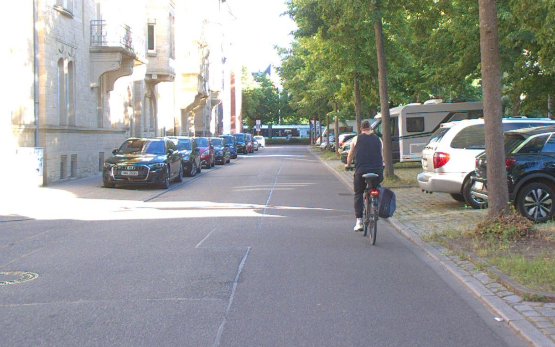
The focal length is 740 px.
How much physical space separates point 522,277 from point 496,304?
0.70 meters

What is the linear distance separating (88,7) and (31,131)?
22.4 ft

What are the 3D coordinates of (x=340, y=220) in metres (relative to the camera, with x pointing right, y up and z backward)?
(1.15, -0.81, -13.33)

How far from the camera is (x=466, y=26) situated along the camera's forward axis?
26.7 meters

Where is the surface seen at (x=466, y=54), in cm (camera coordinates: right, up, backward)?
(682, 409, -2607)

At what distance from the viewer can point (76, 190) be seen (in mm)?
20319

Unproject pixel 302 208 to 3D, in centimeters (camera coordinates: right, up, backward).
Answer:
(51, -68, -1531)

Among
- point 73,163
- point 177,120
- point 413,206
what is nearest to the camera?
point 413,206

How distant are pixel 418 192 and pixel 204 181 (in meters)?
8.86

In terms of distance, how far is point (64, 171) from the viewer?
24327 mm

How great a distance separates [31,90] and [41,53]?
1200 mm

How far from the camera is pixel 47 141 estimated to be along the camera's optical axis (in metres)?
22.5

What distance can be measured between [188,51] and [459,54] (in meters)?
28.4

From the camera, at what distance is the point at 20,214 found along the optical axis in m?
15.0

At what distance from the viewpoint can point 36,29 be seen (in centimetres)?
2216

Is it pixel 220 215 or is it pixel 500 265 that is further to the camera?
pixel 220 215

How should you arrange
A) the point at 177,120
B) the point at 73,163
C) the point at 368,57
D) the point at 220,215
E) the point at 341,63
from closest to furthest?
1. the point at 220,215
2. the point at 73,163
3. the point at 341,63
4. the point at 368,57
5. the point at 177,120

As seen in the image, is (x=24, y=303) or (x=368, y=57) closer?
(x=24, y=303)

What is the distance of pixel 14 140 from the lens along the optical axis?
20.7 m

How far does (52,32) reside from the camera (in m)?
22.9

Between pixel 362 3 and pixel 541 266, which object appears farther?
pixel 362 3

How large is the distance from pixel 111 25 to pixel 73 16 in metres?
5.20

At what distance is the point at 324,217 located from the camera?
1373cm
